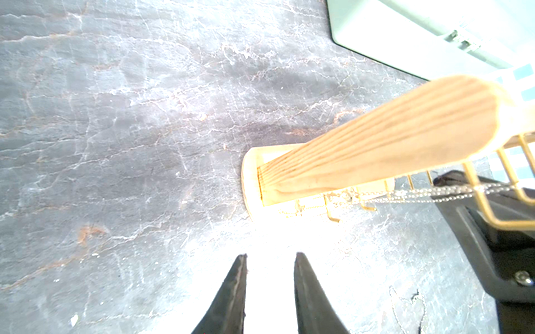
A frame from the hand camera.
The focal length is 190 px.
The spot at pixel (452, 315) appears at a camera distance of 0.303 metres.
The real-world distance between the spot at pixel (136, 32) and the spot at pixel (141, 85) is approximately 0.060 metres.
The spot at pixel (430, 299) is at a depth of 0.290 metres.
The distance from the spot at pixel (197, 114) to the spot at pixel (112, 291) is 0.167 metres.
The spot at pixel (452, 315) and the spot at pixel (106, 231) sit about 0.491 metres from each other.
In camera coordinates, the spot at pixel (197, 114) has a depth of 0.211 metres.
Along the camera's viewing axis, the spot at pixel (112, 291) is 0.151 metres out.
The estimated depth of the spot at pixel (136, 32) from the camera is 0.205 metres.
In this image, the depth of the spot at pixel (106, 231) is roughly 0.158 metres.
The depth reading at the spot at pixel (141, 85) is 0.195 metres.
